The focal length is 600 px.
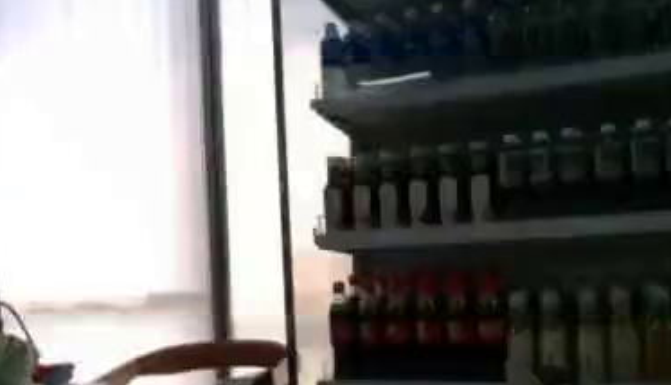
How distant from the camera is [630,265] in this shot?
59.21 inches

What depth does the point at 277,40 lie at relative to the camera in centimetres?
145.4

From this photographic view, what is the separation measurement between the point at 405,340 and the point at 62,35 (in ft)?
6.80

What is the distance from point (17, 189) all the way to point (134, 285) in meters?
0.72

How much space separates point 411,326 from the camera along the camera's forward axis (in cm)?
136.1

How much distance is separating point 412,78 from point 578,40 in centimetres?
39.3

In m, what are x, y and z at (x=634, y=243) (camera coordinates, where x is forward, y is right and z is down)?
(1.516, 0.790, 0.134)

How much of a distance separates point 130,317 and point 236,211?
63.5 cm

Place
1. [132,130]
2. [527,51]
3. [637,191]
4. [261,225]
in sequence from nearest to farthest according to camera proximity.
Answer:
[637,191], [527,51], [261,225], [132,130]

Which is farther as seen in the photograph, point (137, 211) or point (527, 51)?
point (137, 211)

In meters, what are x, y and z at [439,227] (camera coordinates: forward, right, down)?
(1.378, 0.244, 0.083)

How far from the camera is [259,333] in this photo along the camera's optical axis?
2.19 meters

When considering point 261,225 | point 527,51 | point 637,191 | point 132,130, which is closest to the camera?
point 637,191

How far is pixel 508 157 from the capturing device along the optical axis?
134.8cm

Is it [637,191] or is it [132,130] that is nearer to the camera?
[637,191]

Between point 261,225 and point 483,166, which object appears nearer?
point 483,166

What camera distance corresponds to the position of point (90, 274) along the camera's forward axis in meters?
2.48

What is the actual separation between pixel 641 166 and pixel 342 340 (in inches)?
30.93

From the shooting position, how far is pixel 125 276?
95.48 inches

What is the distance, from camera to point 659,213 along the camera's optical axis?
1186mm

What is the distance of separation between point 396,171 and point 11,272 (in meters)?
1.98

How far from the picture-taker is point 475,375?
1302 millimetres

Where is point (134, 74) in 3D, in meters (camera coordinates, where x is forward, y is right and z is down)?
(2.488, -0.796, -0.461)
